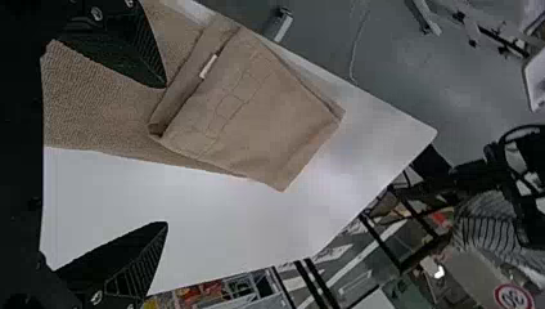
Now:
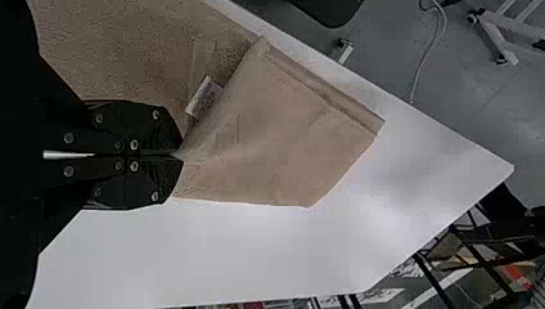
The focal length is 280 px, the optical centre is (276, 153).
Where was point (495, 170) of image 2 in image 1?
[422, 135]
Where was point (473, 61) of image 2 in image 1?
[404, 31]
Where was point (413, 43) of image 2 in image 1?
[350, 13]
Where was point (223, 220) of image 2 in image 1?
[169, 208]
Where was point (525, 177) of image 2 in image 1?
[448, 138]
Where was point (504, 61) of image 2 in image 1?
[429, 31]
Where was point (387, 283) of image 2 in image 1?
[337, 243]
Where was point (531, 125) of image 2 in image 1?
[451, 90]
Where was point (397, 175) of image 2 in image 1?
[340, 146]
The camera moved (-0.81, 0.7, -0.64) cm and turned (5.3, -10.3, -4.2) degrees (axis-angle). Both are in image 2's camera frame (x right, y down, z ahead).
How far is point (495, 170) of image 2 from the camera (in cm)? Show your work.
In image 1: (422, 135)
Lens distortion: small
With the camera's turn undone = (422, 135) rotated by (-5.3, 10.3, 4.2) degrees = (494, 174)
Parallax in y = 174 − 170 = 4 px, too small to triangulate
Depth by eye ≈ 65.7 cm
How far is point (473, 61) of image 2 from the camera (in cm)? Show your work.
In image 1: (404, 31)
Lens distortion: small
With the camera's turn undone = (404, 31) rotated by (-5.3, 10.3, 4.2) degrees = (474, 62)
Parallax in x = 474 − 473 = 1 px, too small to triangulate
Depth by eye ≈ 151.6 cm
